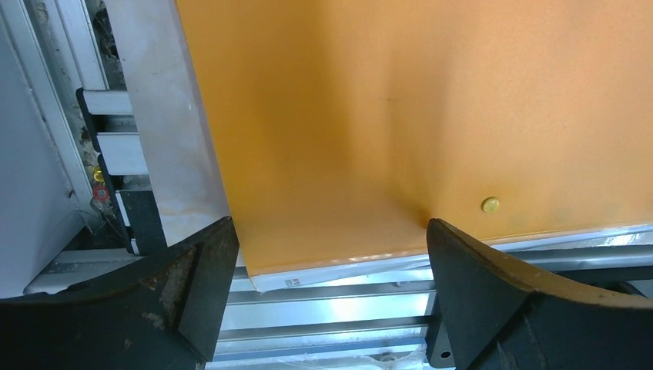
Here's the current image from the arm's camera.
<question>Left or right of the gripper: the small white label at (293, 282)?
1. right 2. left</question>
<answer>2. left</answer>
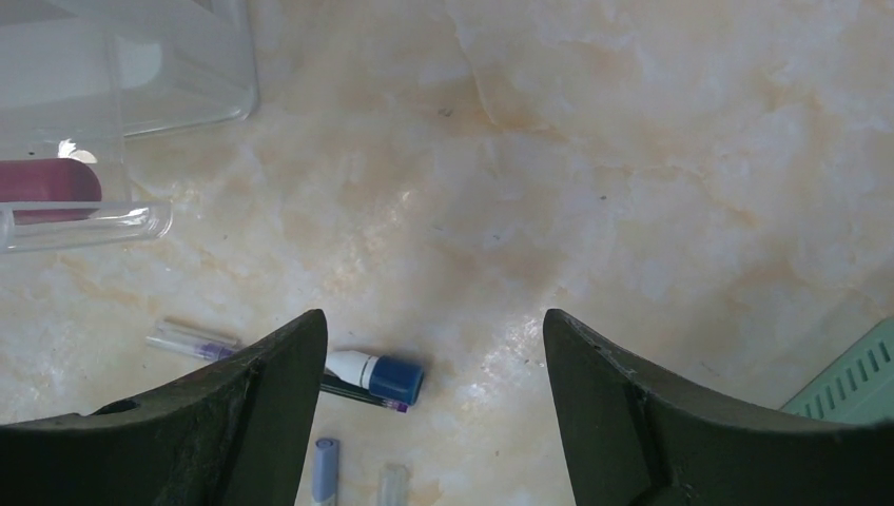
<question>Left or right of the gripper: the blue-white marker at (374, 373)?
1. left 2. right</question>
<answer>1. left</answer>
